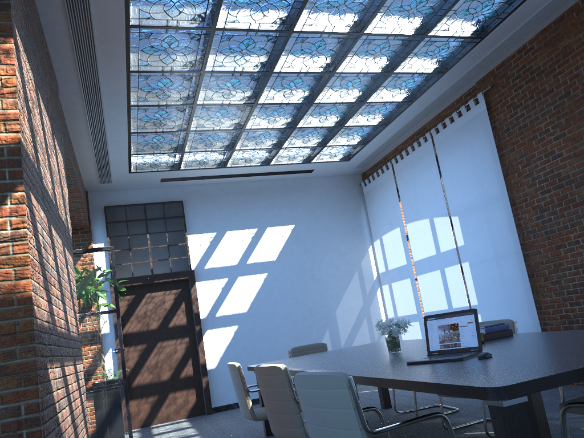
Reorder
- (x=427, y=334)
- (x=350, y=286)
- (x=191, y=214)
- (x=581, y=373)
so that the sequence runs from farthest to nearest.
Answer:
1. (x=350, y=286)
2. (x=191, y=214)
3. (x=427, y=334)
4. (x=581, y=373)

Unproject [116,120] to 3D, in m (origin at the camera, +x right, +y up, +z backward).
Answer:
(-2.16, 1.46, -6.21)

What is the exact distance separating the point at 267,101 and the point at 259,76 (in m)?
0.67

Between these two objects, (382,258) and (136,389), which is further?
(382,258)

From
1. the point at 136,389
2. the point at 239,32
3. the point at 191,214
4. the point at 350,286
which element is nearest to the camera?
the point at 239,32

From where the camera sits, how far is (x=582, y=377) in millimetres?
2017

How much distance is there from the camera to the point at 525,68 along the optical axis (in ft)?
19.8

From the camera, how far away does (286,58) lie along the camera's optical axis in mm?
5480

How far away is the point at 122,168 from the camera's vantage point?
7.83m

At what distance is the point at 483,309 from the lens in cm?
704

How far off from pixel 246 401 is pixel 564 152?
436cm

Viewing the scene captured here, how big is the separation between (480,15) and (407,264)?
14.8ft

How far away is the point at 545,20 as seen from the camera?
5.55 metres

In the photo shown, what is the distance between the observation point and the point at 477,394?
6.55 ft

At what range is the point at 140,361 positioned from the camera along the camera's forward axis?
835 cm

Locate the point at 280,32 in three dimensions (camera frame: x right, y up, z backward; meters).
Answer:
(-0.11, 2.04, -4.97)

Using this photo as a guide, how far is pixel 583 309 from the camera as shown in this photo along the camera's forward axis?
5.59m

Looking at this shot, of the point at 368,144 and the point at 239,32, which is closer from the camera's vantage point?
the point at 239,32

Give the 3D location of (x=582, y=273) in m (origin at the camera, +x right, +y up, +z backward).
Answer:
(3.20, -0.38, -5.56)

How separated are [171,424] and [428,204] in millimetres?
5370

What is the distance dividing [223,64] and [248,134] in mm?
1996

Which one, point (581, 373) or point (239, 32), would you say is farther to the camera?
point (239, 32)

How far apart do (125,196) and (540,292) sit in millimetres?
6646
